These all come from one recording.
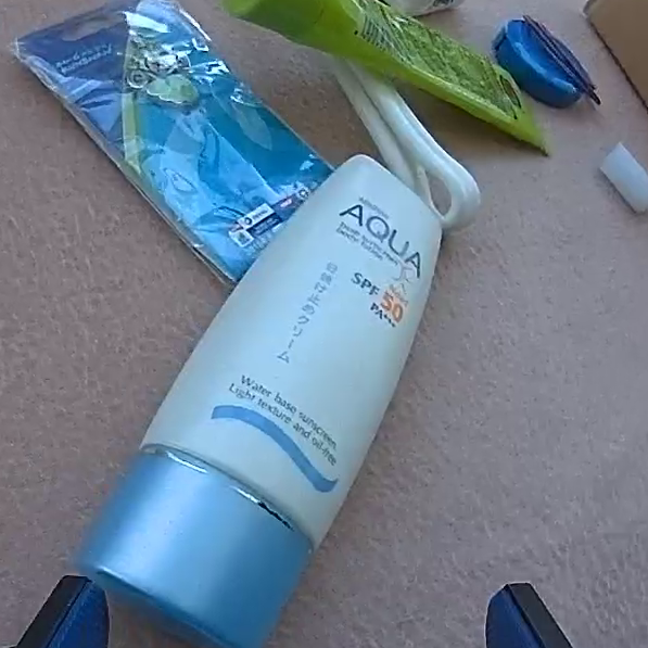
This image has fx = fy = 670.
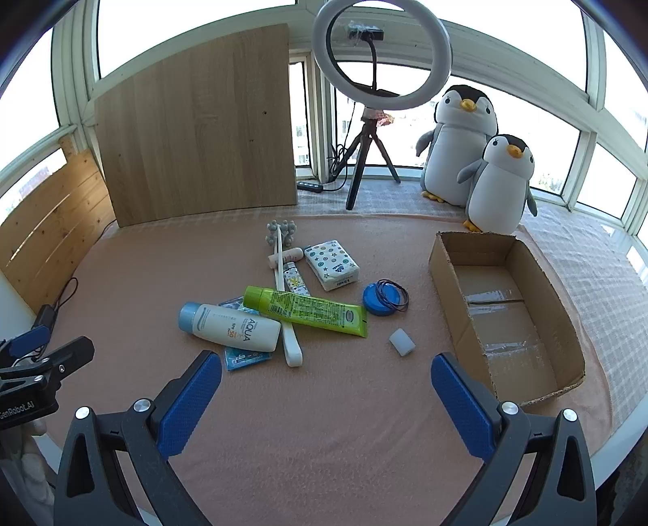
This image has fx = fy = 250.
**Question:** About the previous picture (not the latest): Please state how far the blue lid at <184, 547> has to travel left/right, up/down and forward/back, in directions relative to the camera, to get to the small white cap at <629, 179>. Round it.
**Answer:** 17 centimetres to the right, 13 centimetres up, 14 centimetres forward

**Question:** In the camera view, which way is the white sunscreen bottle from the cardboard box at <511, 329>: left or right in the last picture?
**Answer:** left

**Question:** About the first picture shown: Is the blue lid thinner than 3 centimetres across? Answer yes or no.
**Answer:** no

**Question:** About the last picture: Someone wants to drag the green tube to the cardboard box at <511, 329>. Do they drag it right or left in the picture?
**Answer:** right

